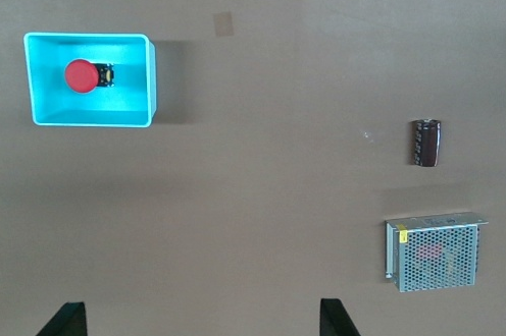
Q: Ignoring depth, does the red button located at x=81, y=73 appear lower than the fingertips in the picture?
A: no
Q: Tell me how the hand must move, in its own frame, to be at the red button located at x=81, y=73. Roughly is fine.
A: 16 cm left; 14 cm up; 30 cm forward
